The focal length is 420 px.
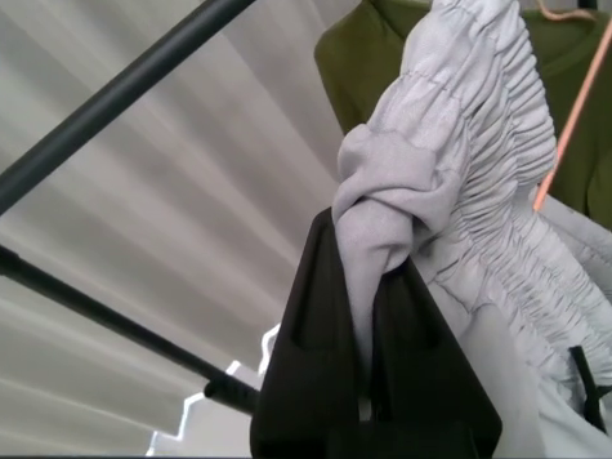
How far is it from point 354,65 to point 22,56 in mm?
684

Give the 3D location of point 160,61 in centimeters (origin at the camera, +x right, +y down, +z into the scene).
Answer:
(-12.4, -14.4, 35.9)

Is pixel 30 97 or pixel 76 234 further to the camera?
pixel 76 234

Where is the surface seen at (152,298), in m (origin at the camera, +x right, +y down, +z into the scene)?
(-0.453, 0.205, 1.248)

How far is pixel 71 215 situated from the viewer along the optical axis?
104.4 centimetres

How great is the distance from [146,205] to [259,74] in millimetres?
449

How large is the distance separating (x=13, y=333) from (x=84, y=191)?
48.5 centimetres

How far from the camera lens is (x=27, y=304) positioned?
1.126 m

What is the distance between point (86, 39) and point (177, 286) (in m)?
0.722

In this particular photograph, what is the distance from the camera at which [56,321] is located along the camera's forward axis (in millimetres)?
1192

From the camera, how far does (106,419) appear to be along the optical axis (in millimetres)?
1449

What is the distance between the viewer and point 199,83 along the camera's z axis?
3.224 ft

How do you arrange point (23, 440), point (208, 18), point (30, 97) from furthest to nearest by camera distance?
point (23, 440) > point (30, 97) > point (208, 18)

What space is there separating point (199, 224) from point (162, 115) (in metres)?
0.335

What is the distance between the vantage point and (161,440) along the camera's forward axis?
159.7 cm

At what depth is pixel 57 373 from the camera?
50.28 inches

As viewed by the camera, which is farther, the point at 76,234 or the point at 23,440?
the point at 23,440

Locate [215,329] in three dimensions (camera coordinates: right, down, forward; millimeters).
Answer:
(-304, 340, 1426)

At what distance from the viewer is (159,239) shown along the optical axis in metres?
1.183

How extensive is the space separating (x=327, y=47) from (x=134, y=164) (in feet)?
2.250

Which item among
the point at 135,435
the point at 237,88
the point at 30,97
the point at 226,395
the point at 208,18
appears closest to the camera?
the point at 208,18

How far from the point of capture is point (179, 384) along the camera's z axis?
1560 millimetres

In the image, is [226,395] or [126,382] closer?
[226,395]
